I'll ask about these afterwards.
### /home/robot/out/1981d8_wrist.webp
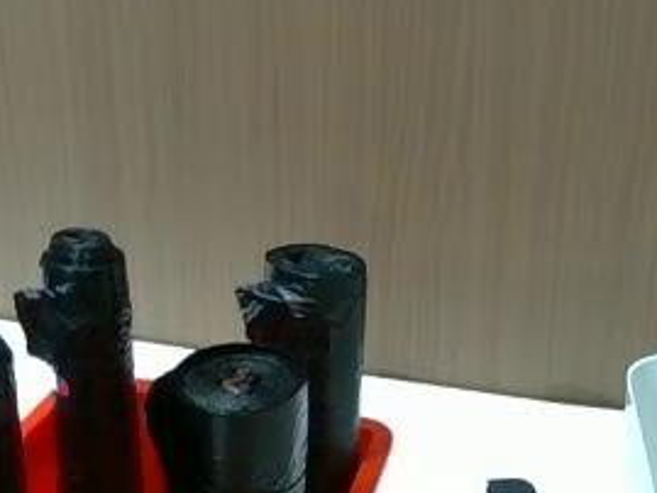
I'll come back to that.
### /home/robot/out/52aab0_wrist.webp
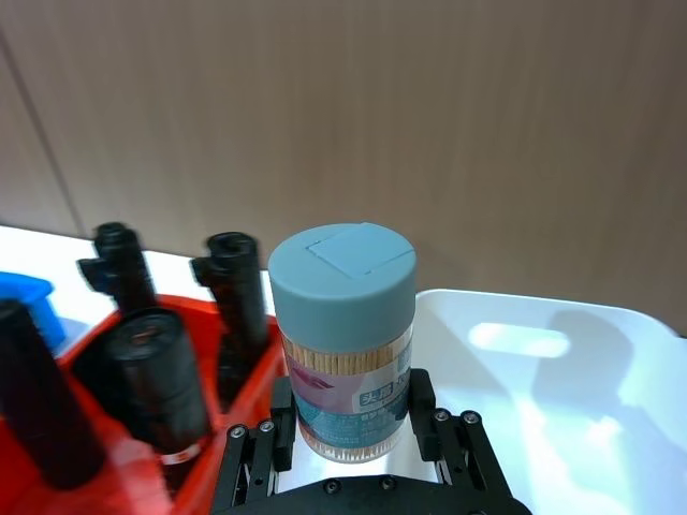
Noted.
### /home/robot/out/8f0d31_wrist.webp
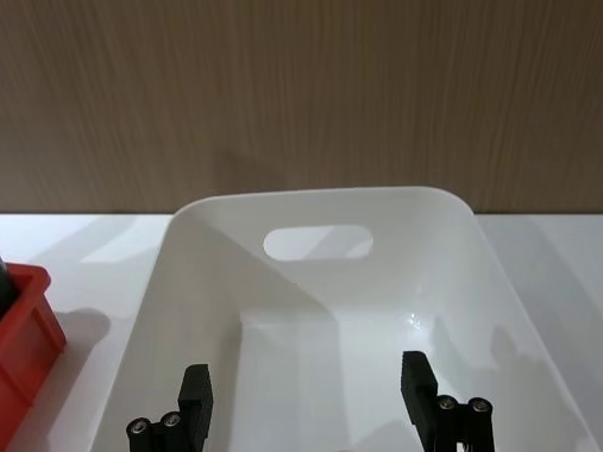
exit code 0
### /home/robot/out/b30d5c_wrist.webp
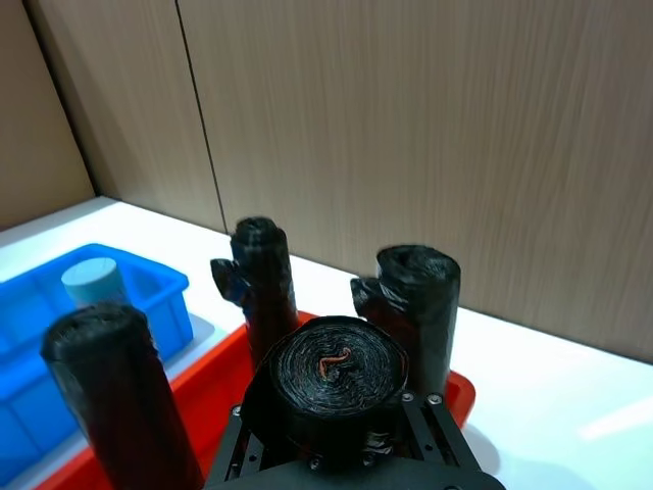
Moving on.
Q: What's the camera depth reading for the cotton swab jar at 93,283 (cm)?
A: About 37.7 centimetres
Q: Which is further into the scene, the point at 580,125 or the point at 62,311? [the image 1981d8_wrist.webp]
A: The point at 580,125
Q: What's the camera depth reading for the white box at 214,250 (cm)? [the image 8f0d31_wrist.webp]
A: About 33.0 centimetres
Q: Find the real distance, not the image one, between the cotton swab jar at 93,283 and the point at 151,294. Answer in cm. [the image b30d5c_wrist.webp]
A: About 6.7 centimetres
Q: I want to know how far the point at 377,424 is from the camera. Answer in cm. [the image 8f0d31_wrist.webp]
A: About 30.3 centimetres
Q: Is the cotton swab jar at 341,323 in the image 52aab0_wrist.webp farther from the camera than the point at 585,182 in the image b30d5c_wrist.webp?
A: No
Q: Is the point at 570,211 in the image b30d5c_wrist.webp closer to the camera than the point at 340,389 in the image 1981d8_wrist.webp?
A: Yes
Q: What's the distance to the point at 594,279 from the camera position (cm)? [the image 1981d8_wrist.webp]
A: About 59.0 centimetres
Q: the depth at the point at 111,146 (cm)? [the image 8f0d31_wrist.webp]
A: About 46.2 centimetres
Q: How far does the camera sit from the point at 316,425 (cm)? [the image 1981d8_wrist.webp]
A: About 42.4 centimetres
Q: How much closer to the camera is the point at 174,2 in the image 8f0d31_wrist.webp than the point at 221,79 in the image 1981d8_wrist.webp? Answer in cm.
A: 23.3 centimetres
